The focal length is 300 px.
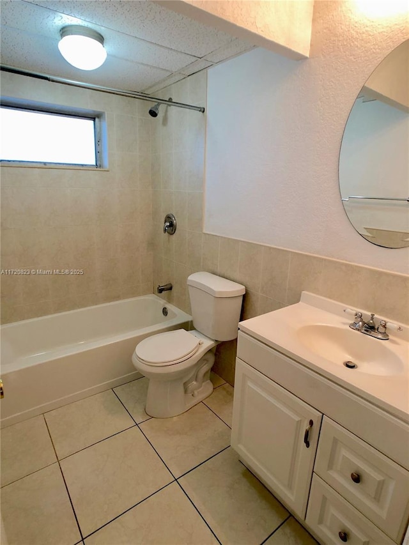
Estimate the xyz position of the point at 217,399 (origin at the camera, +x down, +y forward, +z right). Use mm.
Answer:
(877, 2043, 90)

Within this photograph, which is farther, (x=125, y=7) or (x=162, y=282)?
(x=162, y=282)

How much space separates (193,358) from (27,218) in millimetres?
1638

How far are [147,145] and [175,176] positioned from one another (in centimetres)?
51

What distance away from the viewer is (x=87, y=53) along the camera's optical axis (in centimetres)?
156

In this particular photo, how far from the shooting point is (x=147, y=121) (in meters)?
2.59

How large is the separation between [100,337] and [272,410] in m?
1.92

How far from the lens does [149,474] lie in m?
1.50

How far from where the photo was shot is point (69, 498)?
1372 millimetres

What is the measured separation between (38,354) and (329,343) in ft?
7.22

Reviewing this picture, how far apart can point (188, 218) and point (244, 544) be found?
191 centimetres

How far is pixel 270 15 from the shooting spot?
3.89 feet

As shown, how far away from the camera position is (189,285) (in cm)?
204

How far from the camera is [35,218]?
7.47 ft

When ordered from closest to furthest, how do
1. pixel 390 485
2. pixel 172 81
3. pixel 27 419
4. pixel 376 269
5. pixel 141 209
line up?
pixel 390 485
pixel 376 269
pixel 27 419
pixel 172 81
pixel 141 209

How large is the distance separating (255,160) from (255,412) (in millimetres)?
1333

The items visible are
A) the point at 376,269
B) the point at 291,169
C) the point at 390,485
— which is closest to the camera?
the point at 390,485

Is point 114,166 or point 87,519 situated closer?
point 87,519

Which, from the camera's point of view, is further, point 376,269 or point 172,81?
point 172,81

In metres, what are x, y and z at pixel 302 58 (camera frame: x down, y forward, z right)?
(-1.01, 1.39, 0.46)

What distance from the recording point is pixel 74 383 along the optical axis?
1981 mm

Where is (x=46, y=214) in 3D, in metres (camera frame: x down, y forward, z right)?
(-0.45, 2.32, -1.23)

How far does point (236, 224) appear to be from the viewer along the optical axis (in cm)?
191
